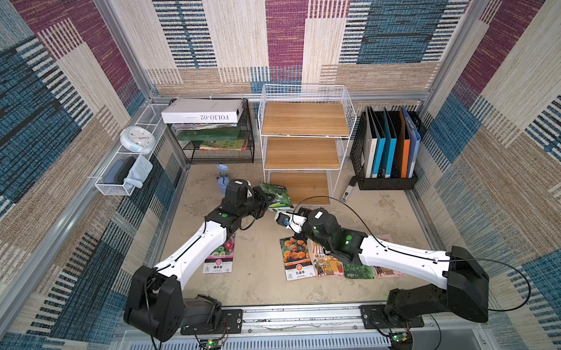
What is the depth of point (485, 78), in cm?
71.7
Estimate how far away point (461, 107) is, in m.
0.82
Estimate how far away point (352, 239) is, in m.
0.58
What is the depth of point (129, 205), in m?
0.82
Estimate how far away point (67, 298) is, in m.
0.58
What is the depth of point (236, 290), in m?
0.82
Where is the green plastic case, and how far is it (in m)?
(233, 134), 1.015 m
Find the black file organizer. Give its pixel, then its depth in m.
(385, 144), 0.893 m
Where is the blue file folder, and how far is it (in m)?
(414, 138), 0.886 m
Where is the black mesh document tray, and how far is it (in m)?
(195, 156), 1.222 m
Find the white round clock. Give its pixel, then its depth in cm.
(138, 140), 76.3 cm
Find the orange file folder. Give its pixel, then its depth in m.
(405, 162), 0.975 m
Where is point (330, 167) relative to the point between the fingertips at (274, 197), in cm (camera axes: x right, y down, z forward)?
21.2, -11.2, 2.9
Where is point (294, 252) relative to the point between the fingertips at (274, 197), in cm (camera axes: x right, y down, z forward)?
7.5, 23.0, 7.4
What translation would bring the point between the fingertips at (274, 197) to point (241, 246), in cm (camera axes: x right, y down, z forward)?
-14.3, 21.3, 10.3
